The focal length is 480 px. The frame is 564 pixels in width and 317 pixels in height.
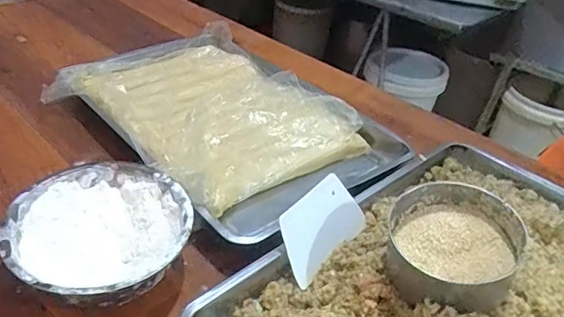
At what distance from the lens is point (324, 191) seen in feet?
2.14

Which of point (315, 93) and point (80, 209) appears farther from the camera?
point (315, 93)

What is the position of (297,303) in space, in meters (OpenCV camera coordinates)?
(0.018, 0.176, 0.584)

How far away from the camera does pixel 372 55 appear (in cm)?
184.5

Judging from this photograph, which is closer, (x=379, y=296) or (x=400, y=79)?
(x=379, y=296)

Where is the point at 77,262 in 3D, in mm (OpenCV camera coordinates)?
(-261, 133, 585)

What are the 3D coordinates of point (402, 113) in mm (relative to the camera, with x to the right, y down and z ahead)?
(261, -97, 1079)

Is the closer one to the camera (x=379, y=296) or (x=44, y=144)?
(x=379, y=296)

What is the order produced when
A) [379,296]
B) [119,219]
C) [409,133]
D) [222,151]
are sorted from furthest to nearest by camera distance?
1. [409,133]
2. [222,151]
3. [119,219]
4. [379,296]

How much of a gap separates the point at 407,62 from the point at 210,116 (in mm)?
1196

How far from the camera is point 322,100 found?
906mm

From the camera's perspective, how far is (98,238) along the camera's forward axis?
613 millimetres

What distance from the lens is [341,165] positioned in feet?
2.75

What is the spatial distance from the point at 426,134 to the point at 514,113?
98.2cm

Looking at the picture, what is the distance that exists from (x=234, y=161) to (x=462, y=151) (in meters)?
0.39

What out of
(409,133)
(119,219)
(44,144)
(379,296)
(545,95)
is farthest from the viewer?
(545,95)

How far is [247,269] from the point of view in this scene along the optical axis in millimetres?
575

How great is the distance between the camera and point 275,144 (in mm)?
817

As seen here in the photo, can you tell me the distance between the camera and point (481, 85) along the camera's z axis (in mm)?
1870

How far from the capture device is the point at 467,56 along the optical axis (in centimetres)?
181.8

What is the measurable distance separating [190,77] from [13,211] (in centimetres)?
49.7

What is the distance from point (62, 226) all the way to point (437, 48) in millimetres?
1568

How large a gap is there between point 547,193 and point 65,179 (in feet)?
2.33
